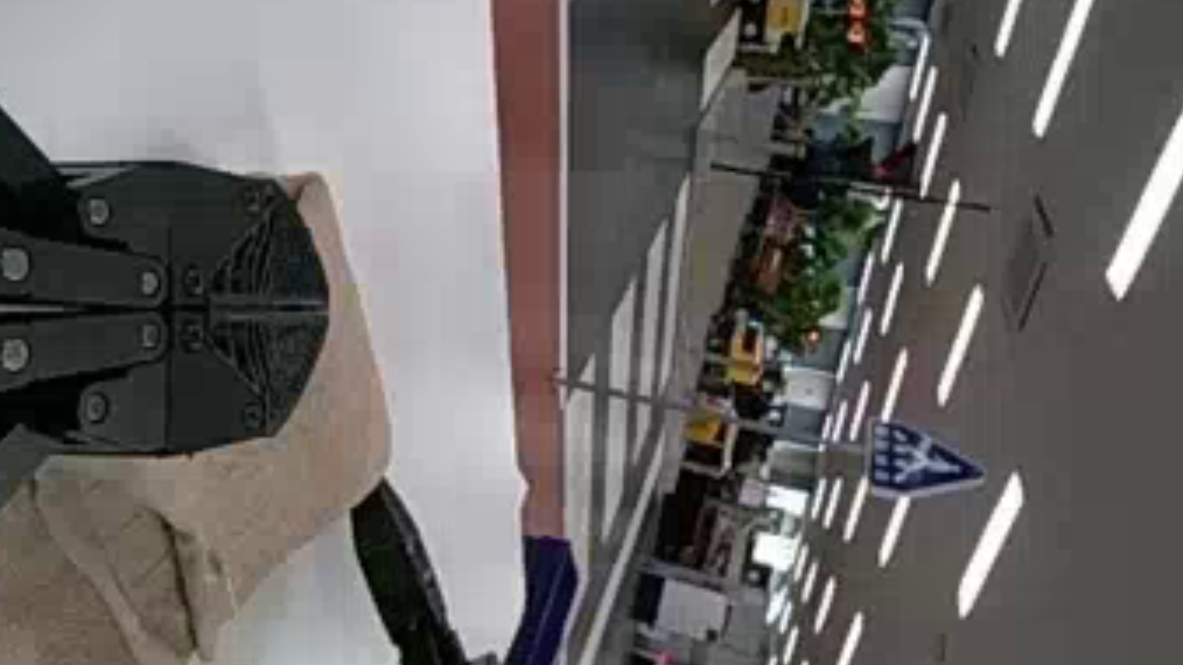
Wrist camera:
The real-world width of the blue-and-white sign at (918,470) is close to 17 inches.
